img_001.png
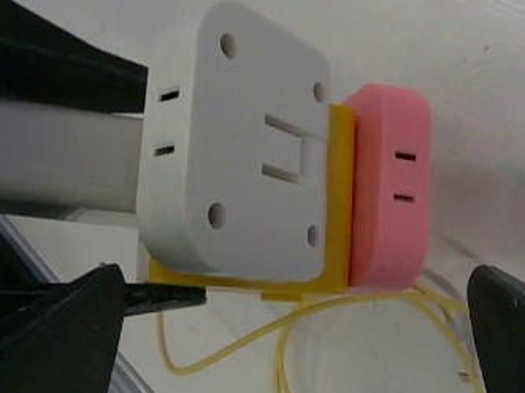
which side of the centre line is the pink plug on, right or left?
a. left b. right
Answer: b.
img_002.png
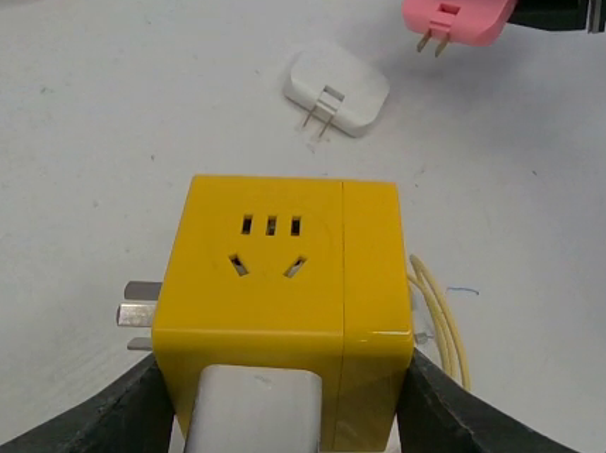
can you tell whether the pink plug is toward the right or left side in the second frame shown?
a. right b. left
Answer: a.
